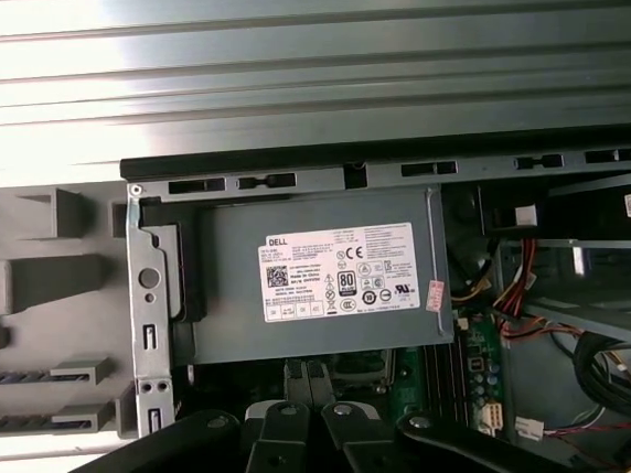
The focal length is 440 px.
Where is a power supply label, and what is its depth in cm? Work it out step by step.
Pixel: (337, 271)
Opposite edges: (261, 279), (415, 265)
Size in pixels = sqrt((415 - 261)^2 + (279 - 265)^2) = 155 px
True size: about 7.7 cm
Distance from the camera = focal length * true size / size in pixels = 440 * 7.7 / 155 = 21.9 cm
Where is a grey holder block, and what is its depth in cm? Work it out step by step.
Pixel: (66, 203)
Opposite edges: (52, 190), (55, 238)
Size in pixels = sqrt((55 - 52)^2 + (238 - 190)^2) = 48 px
True size: about 3.7 cm
Distance from the camera = focal length * true size / size in pixels = 440 * 3.7 / 48 = 33.9 cm
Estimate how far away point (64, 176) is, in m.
0.377
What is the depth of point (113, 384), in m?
0.360
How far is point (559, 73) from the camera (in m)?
0.388
